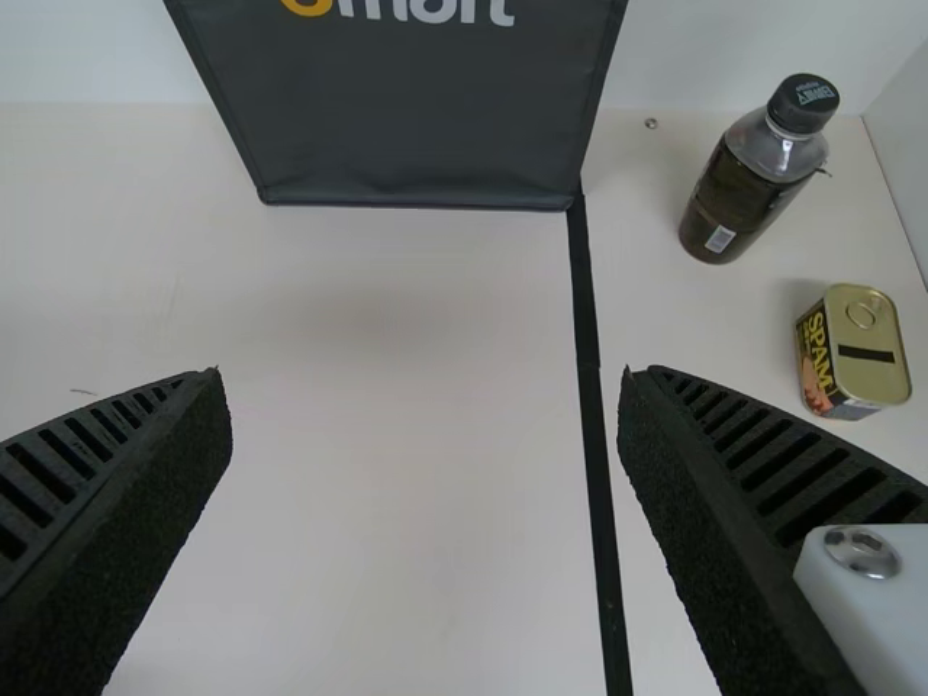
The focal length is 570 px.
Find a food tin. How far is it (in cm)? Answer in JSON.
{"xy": [856, 355], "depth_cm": 43.0}
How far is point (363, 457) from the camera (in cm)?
43.8
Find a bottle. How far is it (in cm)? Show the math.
Pixel: (747, 180)
Edges: (681, 244), (836, 89)
Span in the image = √((836 - 681)² + (244 - 89)²) = 219 px
Real span ≈ 16.6 cm
Depth = focal length · real span / span in the image = 570 · 16.6 / 219 = 43.2 cm
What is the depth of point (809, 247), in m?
0.529
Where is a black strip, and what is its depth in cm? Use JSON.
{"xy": [587, 341], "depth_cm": 48.3}
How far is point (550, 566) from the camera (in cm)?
40.6
